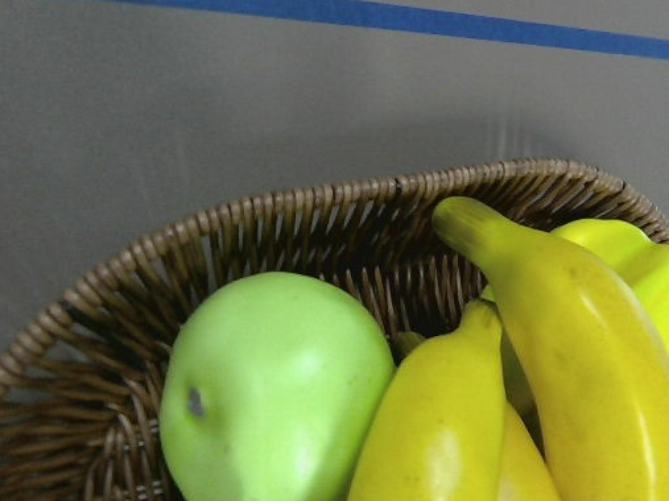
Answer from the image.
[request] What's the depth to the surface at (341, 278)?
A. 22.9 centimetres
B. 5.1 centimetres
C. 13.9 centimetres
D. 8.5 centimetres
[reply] A.
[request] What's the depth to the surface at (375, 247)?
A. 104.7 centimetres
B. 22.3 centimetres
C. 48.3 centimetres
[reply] B.
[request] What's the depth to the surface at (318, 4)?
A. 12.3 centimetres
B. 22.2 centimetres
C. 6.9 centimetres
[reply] B.
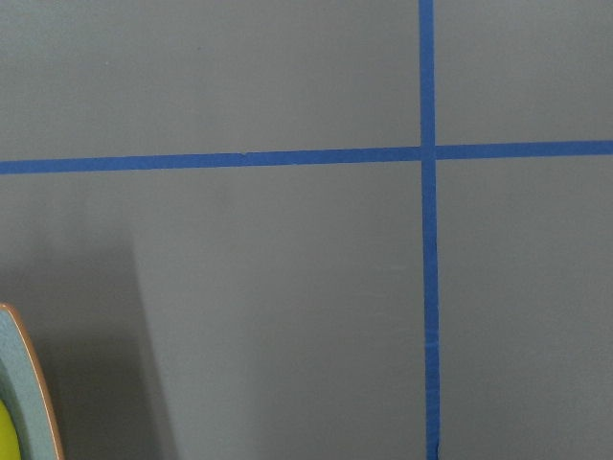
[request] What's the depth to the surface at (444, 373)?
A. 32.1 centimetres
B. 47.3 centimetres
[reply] A.
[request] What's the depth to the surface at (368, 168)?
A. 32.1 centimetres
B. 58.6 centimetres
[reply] A.
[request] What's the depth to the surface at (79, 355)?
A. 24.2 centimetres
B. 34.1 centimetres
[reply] B.
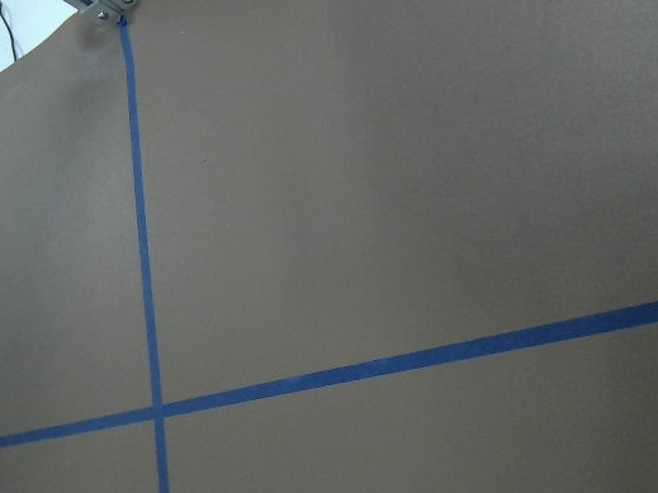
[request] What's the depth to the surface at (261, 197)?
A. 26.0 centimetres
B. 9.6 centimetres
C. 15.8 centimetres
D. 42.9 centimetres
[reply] D.
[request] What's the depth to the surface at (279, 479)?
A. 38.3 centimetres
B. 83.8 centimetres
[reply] A.
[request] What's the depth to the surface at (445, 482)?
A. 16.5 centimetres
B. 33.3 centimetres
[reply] B.
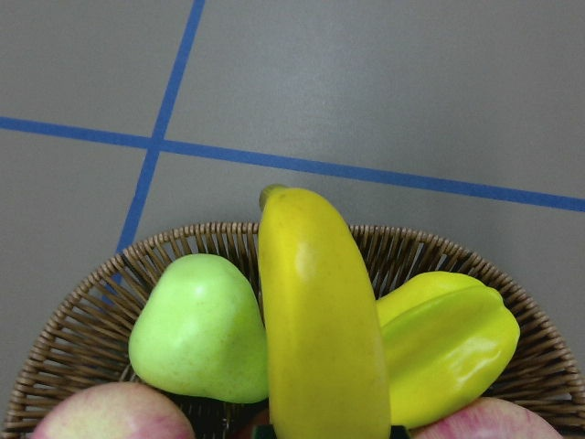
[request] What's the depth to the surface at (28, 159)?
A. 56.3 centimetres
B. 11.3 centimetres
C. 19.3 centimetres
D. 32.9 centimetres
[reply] D.
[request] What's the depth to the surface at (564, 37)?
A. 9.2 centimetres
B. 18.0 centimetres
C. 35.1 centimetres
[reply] C.
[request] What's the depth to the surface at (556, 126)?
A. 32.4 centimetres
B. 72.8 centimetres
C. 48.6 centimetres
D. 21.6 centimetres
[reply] A.
